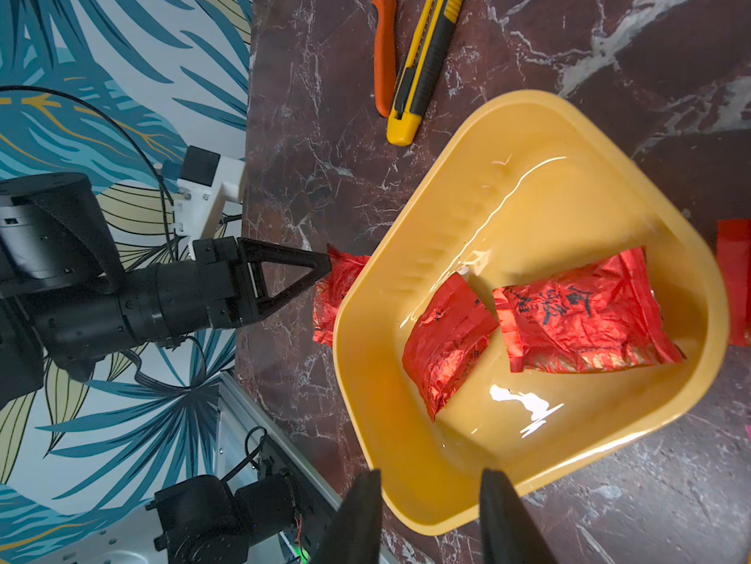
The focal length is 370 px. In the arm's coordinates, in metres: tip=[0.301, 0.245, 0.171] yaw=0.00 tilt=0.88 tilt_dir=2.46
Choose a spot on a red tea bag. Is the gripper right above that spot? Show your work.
Red tea bag: at (580, 321)
Spot straight below the gripper: (617, 384)
Offset right in the picture ~ -0.009 m
Offset up in the picture ~ 0.034 m
Picture right, in the arm's axes = (cos(yaw), sin(yaw)) = (cos(0.00), sin(0.00)) = (1.000, 0.000)
Picture up, in the arm's axes = (-sin(yaw), cos(yaw)) = (0.000, 1.000)
Move = offset right * picture right + offset up * picture up = -0.009 * (1.000, 0.000) + 0.034 * (0.000, 1.000) = (-0.009, 0.034) m
Target = tip + move = (0.301, 0.245) + (-0.009, 0.034) = (0.292, 0.279) m
Length of the move = sqrt((-0.009)**2 + 0.034**2) = 0.035 m
Lined up (within 0.02 m)? 0.035 >= 0.02, so no
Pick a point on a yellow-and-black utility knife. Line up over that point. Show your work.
Yellow-and-black utility knife: at (435, 29)
Spot straight below the gripper: (617, 384)
Offset right in the picture ~ -0.121 m
Offset up in the picture ~ 0.237 m
Picture right, in the arm's axes = (cos(yaw), sin(yaw)) = (cos(0.00), sin(0.00)) = (1.000, 0.000)
Picture up, in the arm's axes = (-sin(yaw), cos(yaw)) = (0.000, 1.000)
Move = offset right * picture right + offset up * picture up = -0.121 * (1.000, 0.000) + 0.237 * (0.000, 1.000) = (-0.121, 0.237) m
Target = tip + move = (0.301, 0.245) + (-0.121, 0.237) = (0.180, 0.482) m
Length of the move = sqrt((-0.121)**2 + 0.237**2) = 0.266 m
Already lined up (within 0.02 m)? 0.266 >= 0.02, so no
